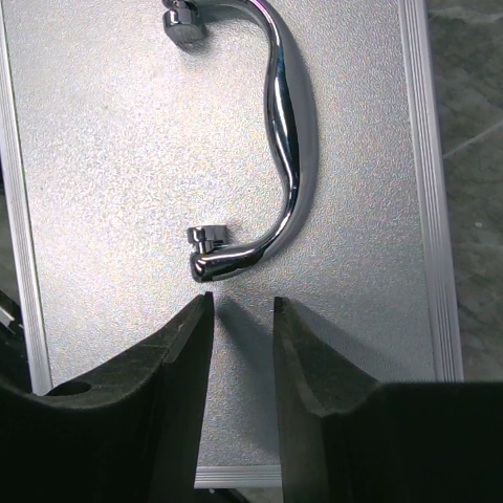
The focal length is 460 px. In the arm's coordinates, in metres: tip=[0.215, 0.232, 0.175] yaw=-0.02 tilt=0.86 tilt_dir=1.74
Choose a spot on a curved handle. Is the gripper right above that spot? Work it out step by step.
Curved handle: at (221, 261)
Spot straight below the gripper: (243, 305)
Offset right in the picture ~ -0.005 m
Offset up in the picture ~ 0.015 m
Picture right, in the arm's axes = (cos(yaw), sin(yaw)) = (cos(-0.02), sin(-0.02)) = (1.000, -0.020)
Picture up, in the arm's axes = (-sin(yaw), cos(yaw)) = (0.020, 1.000)
Move = offset right * picture right + offset up * picture up = -0.005 * (1.000, -0.020) + 0.015 * (0.020, 1.000) = (-0.005, 0.015) m
Target = tip + move = (0.215, 0.232) + (-0.005, 0.015) = (0.210, 0.247) m
Distance to move = sqrt((-0.005)**2 + 0.015**2) = 0.016 m
Lined up (within 0.02 m)? 0.016 < 0.02, so yes
